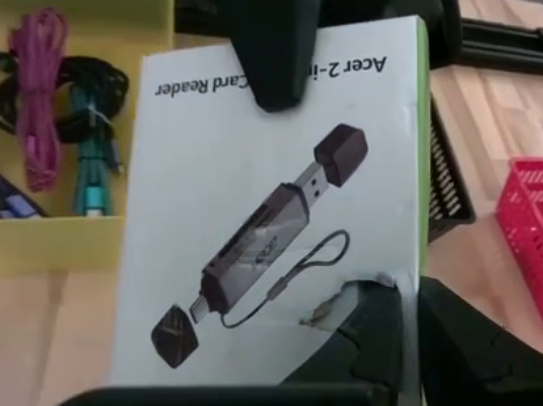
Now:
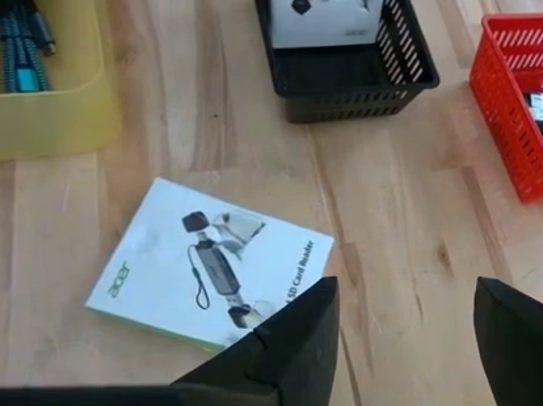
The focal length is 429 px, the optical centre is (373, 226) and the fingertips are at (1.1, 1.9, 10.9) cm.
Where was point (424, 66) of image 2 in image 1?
[462, 203]
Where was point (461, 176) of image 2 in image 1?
[490, 306]
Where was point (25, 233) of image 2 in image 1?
[63, 346]
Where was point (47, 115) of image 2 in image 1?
[104, 237]
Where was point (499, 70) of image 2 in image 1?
[526, 206]
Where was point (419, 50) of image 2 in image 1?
[457, 188]
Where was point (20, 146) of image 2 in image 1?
[76, 260]
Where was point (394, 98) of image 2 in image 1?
[430, 231]
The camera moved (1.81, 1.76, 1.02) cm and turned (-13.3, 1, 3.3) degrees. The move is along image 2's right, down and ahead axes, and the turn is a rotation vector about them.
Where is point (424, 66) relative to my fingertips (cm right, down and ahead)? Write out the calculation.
In image 1: (462, 203)
Lens distortion: small, but there's too little parallax to triangulate reliably
Estimated depth ~ 30.1 cm
Right of the camera = (x - centre x) * depth / focal length = (424 - 373) * 30.1 / 429 = 3.6 cm
Down from the camera = (y - centre y) * depth / focal length = (66 - 226) * 30.1 / 429 = -11.2 cm
Offset = (right, down, depth) - fingertips = (3.6, -11.2, 30.1) - (1.1, 1.9, 10.9) = (2.5, -13.1, 19.2) cm
Would the fingertips close on that exact spot? no
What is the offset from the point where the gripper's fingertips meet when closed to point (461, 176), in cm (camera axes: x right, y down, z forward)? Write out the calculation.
In image 1: (490, 306)
Lens distortion: small
With the camera's turn undone = (490, 306) rotated by (13.3, -1, -3.3) degrees = (482, 199)
Disparity in y = 199 - 176 = 23 px
Pixels from centre = 199 - 226 = -27 px
Depth = (focal length * move down - pixels from centre * move ahead) / disparity = (429 * 1.76 - (-27) * 1.02) / 23 = (755.04 - (-27.54)) / 23 = 782.58 / 23 = 34.0 cm
Right of the camera = (x - centre x) * depth / focal length = (461 - 373) * 34.0 / 429 = 7.0 cm
Down from the camera = (y - centre y) * depth / focal length = (176 - 226) * 34.0 / 429 = -4.0 cm
Offset = (right, down, depth) - fingertips = (7.0, -4.0, 34.0) - (1.1, 1.9, 10.9) = (5.9, -5.9, 23.1) cm
Would the fingertips close on that exact spot? no
